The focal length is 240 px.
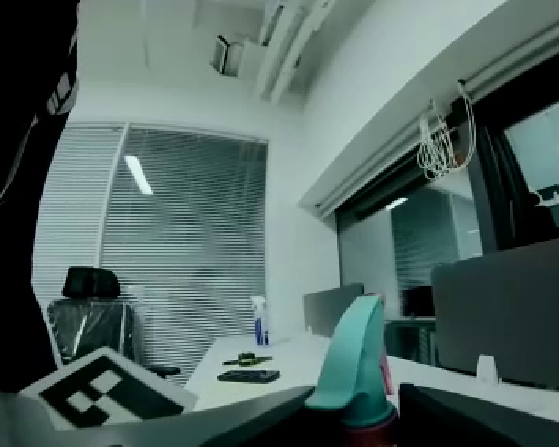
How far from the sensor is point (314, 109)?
1.93 metres

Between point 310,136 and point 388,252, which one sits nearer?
point 388,252

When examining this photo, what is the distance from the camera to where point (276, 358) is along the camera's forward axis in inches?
32.37

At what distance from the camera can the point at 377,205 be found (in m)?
1.74

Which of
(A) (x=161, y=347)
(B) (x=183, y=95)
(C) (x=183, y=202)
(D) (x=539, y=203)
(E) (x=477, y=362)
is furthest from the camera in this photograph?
(B) (x=183, y=95)

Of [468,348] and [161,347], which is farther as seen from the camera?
[161,347]

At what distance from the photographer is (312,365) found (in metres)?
0.65

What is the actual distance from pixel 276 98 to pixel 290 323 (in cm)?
193.5

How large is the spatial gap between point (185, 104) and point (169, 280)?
4.675 feet

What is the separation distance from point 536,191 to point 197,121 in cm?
230.9

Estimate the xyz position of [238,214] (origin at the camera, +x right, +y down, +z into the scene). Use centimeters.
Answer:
(-30.9, -6.7, 190.2)

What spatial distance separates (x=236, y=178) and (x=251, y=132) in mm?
436

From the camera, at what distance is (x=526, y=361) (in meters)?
0.20

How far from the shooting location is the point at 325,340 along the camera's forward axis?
1064 millimetres

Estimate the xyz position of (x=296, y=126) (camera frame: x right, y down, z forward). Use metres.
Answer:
(0.124, -0.887, 2.216)

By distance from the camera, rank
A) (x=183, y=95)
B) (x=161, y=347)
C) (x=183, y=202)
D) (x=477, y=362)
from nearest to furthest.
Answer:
(x=477, y=362) → (x=161, y=347) → (x=183, y=202) → (x=183, y=95)

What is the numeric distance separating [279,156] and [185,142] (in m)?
0.76

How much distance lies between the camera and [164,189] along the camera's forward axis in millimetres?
1842

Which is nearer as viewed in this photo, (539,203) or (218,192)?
(539,203)

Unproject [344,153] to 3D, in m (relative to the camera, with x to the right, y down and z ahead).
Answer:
(0.339, -0.400, 1.309)

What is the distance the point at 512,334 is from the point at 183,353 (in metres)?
1.80

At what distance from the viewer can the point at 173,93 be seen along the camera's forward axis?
2076 millimetres

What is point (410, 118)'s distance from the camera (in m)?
0.97
